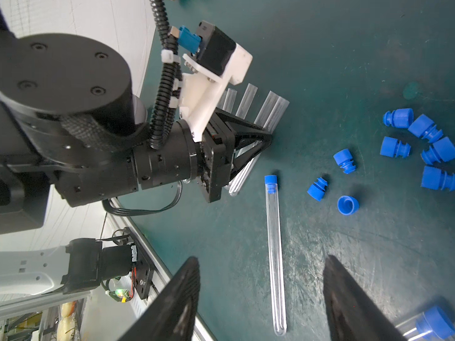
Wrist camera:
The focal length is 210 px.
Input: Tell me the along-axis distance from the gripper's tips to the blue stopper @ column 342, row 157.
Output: around 12.1 cm
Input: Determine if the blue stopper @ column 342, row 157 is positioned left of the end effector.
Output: no
